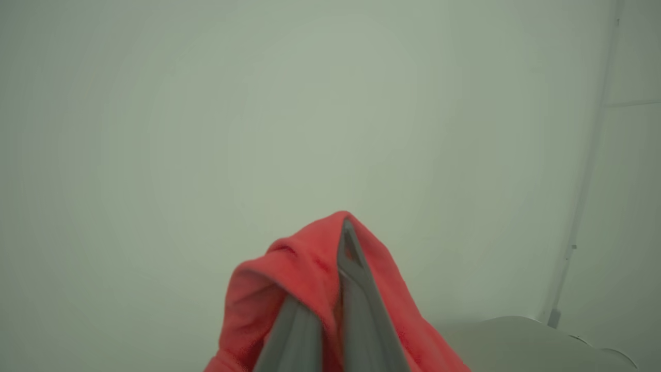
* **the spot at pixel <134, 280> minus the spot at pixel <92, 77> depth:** 7.6 cm.
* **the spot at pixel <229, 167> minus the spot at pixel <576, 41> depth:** -13.6 cm.
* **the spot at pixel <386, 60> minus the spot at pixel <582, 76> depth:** -10.2 cm.
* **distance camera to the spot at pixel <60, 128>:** 40.5 cm.
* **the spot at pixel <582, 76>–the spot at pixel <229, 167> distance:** 97.5 cm.
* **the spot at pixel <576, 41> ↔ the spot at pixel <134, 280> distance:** 121.7 cm.
